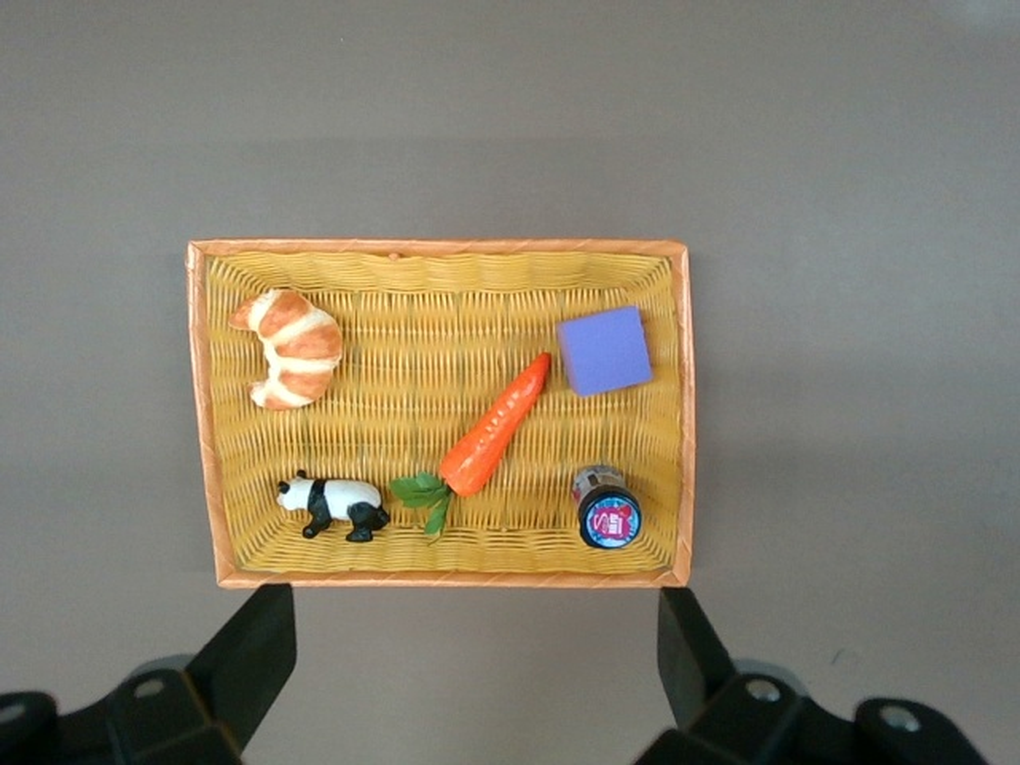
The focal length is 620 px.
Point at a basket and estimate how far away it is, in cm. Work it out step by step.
Pixel: (443, 319)
Endpoints: (198, 413), (694, 413)
Span in pixels = 694 - 198 = 496 px
True span ≈ 39.6 cm
Distance = focal length × true span / span in pixels = 620 × 39.6 / 496 = 49.5 cm
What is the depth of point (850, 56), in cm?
52.7
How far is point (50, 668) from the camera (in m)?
0.579
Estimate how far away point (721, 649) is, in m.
0.119
